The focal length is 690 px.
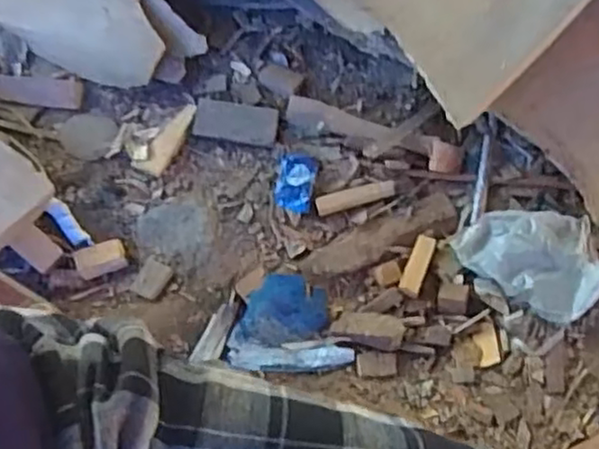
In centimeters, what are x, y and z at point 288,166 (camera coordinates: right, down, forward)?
(-1.6, -9.8, 121.2)

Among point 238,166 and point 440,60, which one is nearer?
point 440,60

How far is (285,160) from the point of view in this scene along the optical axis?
121.6 centimetres

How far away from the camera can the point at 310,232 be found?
3.821ft

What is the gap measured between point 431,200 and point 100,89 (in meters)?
0.621

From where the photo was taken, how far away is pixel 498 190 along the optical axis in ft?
3.895

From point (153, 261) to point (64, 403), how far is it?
2.456 ft

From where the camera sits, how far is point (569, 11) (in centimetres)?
110.5

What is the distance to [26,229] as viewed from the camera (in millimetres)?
1234

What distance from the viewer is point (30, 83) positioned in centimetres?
132.2

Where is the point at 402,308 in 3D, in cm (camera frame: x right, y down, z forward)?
(16.9, 13.8, 111.4)

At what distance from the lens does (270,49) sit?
1.319 metres

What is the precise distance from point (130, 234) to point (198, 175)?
0.506ft

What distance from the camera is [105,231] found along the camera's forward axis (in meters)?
1.203

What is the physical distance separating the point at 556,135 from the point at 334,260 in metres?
0.432

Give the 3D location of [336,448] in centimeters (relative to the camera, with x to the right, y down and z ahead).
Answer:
(2.4, 14.6, 43.6)

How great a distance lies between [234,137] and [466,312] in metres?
0.505

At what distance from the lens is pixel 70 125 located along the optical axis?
128.8 cm

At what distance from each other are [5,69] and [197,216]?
47.5 centimetres

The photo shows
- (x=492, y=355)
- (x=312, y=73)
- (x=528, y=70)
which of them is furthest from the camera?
(x=312, y=73)

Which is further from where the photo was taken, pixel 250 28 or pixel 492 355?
pixel 250 28

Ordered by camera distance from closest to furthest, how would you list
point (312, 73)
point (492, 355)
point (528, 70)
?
point (492, 355) < point (528, 70) < point (312, 73)

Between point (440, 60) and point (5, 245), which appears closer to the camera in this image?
point (440, 60)
